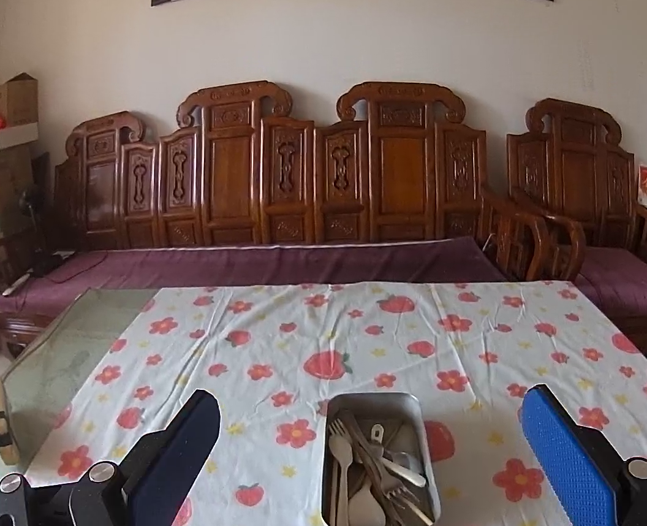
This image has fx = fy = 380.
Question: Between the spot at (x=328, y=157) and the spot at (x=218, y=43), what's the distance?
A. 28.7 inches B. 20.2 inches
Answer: A

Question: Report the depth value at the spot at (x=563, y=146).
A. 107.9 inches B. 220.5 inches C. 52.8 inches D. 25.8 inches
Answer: C

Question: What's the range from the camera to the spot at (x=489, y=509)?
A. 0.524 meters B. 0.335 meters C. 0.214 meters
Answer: B

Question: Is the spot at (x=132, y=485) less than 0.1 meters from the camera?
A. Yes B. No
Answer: A

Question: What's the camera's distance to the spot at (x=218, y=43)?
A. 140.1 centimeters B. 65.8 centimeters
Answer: A

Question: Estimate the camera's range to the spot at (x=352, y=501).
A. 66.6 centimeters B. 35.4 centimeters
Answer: B

